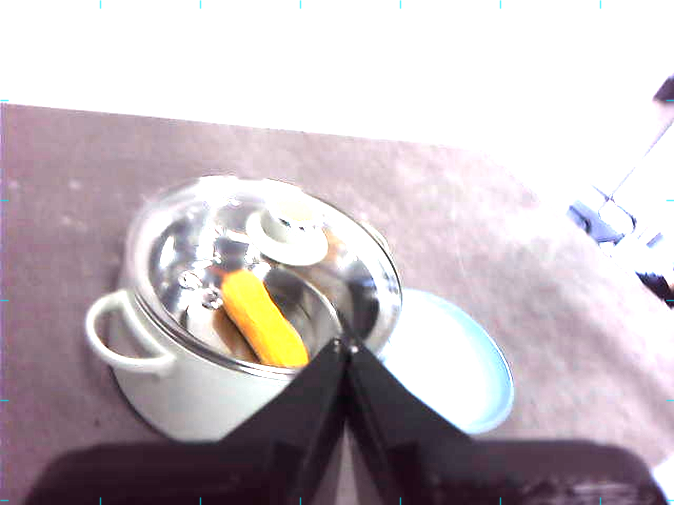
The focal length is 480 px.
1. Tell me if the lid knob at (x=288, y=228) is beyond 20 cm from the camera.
Yes
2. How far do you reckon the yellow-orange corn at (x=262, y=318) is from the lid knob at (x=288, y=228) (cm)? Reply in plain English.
It's about 9.6 cm.
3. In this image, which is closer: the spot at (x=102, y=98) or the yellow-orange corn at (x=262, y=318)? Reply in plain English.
The yellow-orange corn at (x=262, y=318) is closest.
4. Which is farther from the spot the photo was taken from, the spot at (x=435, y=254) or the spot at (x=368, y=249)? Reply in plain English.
Farther: the spot at (x=435, y=254)
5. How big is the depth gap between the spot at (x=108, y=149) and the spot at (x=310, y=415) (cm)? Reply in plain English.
59.2 cm farther.
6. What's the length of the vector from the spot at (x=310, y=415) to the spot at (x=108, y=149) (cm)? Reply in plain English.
About 69.9 cm, straight-line.
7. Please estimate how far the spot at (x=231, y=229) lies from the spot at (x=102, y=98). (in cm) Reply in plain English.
My estimate is 44.4 cm.
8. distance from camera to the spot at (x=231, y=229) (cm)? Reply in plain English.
Around 47.2 cm.
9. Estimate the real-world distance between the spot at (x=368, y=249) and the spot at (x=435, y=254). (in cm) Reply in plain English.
I'd say 31.1 cm.
